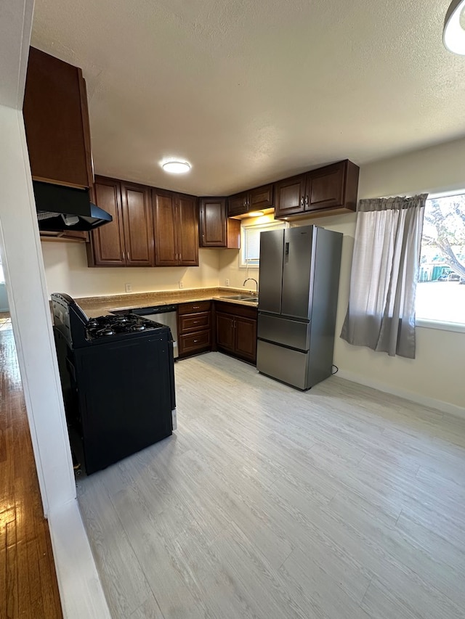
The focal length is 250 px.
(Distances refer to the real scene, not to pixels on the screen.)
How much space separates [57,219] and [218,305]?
2379mm

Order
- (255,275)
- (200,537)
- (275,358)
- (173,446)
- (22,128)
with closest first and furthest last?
1. (22,128)
2. (200,537)
3. (173,446)
4. (275,358)
5. (255,275)

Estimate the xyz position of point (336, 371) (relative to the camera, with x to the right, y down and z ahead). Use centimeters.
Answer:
(133, 80, 322)

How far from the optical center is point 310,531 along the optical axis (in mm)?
1334

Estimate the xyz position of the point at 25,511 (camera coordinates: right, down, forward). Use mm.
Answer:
(-1178, 1147, 1423)

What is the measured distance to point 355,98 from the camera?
160cm

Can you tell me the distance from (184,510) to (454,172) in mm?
3359

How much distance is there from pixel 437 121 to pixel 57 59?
2.52m

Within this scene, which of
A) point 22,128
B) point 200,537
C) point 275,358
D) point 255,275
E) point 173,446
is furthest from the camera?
point 255,275

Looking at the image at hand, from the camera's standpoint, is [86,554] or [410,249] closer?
[86,554]

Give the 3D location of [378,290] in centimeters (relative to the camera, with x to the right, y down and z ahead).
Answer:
(158, -20, 271)

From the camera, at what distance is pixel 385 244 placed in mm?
2607

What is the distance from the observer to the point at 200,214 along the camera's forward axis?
3977 millimetres

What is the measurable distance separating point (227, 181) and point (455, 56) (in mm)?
2337

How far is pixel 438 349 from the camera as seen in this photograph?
2.45 metres

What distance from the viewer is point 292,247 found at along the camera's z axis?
2.69m

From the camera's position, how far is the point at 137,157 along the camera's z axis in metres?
2.48

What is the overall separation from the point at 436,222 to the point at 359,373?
1780mm

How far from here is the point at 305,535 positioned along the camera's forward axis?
1.31 m

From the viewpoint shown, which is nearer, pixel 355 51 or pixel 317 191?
pixel 355 51

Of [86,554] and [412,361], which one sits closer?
[86,554]

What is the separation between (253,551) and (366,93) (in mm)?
2654

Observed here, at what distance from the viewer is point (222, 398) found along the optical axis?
267cm
